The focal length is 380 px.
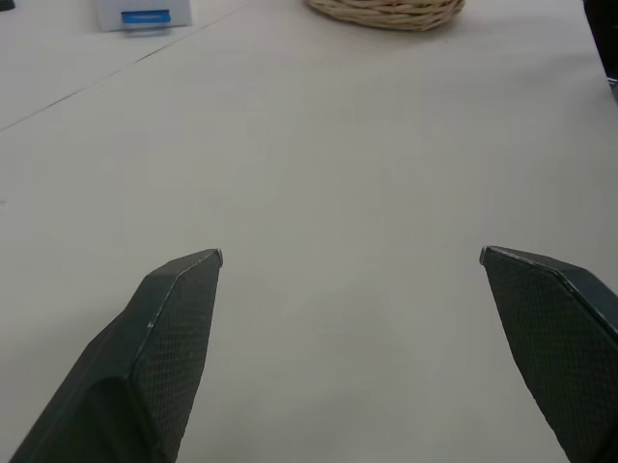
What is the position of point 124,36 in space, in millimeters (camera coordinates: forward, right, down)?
(350, -171, -184)

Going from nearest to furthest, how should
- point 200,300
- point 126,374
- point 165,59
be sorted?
point 126,374 < point 200,300 < point 165,59

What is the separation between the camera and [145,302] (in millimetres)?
67

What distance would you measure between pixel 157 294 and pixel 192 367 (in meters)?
0.019

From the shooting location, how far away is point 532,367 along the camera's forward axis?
7.9 centimetres

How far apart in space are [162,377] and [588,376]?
0.072m

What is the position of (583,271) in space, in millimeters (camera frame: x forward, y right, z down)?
(73, 53, 7)

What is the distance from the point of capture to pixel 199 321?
0.269 feet

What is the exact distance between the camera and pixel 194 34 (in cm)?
37.2

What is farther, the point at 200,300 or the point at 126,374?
the point at 200,300

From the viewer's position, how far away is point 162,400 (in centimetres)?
6.3

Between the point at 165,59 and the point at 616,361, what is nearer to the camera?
the point at 616,361

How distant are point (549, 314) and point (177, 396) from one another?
2.84 inches

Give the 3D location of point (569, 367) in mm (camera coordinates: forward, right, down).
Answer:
(68, 47, 24)

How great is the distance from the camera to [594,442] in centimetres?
6.3

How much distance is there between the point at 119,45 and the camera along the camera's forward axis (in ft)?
1.105

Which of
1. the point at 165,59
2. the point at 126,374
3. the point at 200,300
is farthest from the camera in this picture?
the point at 165,59

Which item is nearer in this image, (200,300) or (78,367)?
(78,367)

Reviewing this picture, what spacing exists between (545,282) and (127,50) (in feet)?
1.216

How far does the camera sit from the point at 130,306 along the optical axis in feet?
0.216

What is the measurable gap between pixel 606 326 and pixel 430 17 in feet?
1.295

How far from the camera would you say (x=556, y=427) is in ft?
0.233

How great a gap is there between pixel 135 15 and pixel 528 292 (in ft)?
1.322
